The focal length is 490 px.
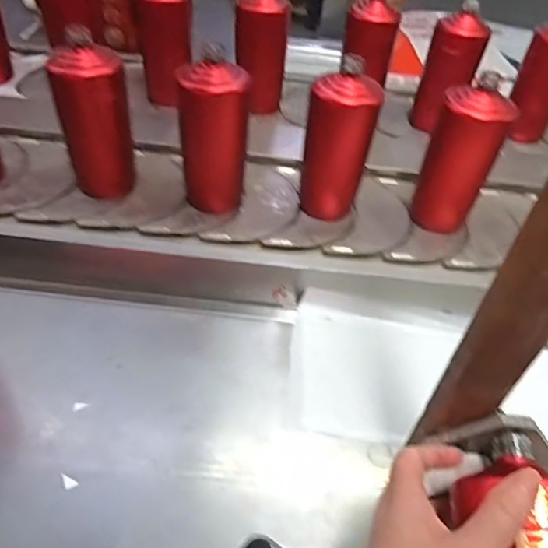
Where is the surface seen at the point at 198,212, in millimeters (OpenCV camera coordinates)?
(-98, -79, 634)

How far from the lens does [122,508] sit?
0.390 m

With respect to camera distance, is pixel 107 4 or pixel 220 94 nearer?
pixel 220 94

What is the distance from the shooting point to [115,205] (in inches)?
24.46

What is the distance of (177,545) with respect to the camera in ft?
1.224

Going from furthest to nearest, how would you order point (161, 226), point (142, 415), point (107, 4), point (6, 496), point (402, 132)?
point (107, 4)
point (402, 132)
point (161, 226)
point (142, 415)
point (6, 496)

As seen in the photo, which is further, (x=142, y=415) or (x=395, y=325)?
(x=395, y=325)

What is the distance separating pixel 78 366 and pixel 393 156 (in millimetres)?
543

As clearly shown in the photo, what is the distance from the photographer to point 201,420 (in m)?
0.458

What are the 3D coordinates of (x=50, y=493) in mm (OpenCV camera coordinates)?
(-182, 178, 398)

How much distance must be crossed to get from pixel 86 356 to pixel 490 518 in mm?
396

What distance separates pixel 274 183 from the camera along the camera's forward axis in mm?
690

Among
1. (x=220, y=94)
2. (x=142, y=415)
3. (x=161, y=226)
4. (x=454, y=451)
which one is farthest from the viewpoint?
(x=161, y=226)

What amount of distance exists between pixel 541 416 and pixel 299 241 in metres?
0.325

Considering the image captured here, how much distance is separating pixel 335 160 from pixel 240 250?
0.160 m

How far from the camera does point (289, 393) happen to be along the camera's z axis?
487mm

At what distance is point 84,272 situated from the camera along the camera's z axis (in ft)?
1.889

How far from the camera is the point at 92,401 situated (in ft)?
1.531

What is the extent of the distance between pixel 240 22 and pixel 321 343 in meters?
0.512

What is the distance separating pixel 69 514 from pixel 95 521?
0.073ft

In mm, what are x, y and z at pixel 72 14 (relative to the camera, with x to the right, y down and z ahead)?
(-320, -413, 779)

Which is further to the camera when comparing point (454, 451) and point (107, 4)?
point (107, 4)

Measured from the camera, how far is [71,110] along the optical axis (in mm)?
554
